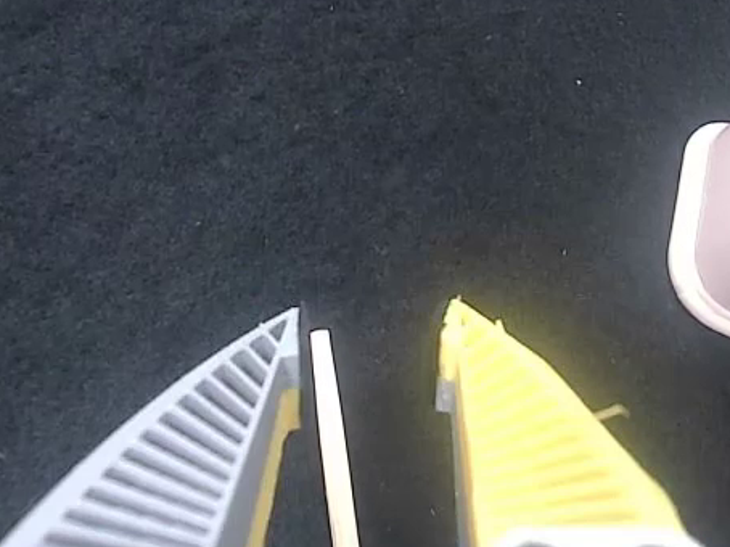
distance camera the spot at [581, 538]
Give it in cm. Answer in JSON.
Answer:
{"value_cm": 8.2}
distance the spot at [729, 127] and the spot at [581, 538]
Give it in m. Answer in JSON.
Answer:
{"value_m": 0.187}
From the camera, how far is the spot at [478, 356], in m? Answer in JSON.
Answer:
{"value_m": 0.127}
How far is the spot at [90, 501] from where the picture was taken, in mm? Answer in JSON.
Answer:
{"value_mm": 94}
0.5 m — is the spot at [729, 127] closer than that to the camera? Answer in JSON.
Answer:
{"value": true}
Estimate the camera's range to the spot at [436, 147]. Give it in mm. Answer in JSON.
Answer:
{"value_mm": 213}
